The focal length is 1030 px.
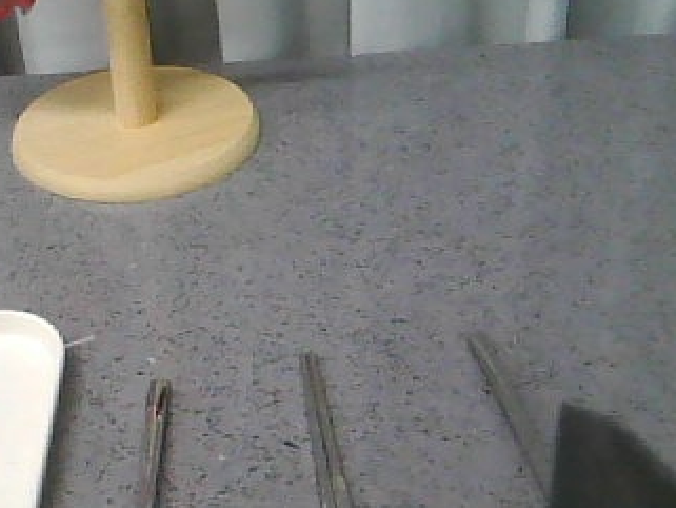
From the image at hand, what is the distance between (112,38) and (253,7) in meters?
0.137

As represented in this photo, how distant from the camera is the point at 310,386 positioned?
44.3 centimetres

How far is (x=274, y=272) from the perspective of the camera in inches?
20.17

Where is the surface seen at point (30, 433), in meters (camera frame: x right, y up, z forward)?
(-0.126, -0.074, 0.418)

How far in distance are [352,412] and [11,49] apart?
42.0 centimetres

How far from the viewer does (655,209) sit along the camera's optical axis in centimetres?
55.6

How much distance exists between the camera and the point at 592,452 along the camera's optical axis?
0.110 metres

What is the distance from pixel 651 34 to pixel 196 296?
405 millimetres

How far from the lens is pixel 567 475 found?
0.113 metres

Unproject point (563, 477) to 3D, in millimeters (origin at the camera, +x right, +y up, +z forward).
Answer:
(24, -24, 115)

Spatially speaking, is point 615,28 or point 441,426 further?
point 615,28

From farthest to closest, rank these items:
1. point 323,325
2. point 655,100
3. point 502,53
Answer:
point 502,53 > point 655,100 > point 323,325

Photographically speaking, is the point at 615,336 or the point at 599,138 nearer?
the point at 615,336

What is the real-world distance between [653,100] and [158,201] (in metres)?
0.309

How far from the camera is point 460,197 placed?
0.567 metres

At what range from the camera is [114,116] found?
2.037ft

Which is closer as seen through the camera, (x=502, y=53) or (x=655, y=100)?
(x=655, y=100)

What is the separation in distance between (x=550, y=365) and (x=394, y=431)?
79mm

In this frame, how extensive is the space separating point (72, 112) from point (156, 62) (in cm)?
12.1

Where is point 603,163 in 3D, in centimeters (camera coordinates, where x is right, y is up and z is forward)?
(14.6, 5.0, 59.4)

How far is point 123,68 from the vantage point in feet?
1.954

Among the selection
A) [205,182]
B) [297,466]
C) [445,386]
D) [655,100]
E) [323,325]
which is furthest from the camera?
[655,100]

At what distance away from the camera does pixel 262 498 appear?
0.396 metres
